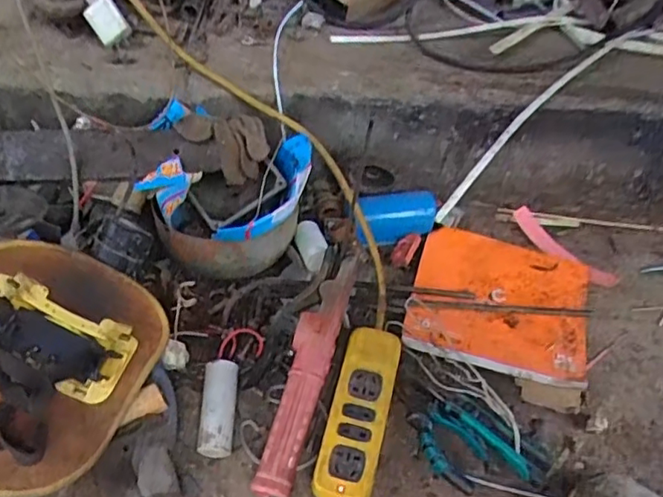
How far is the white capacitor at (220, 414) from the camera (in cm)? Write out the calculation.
Edges: (223, 359), (213, 459)
Physical size ≈ 10.4 cm
Size in the image = √((223 - 213)² + (459 - 359)²) = 100 px
Focal length ≈ 590 px
Depth = focal length × physical size / size in the image = 590 × 10.4 / 100 = 61.4 cm
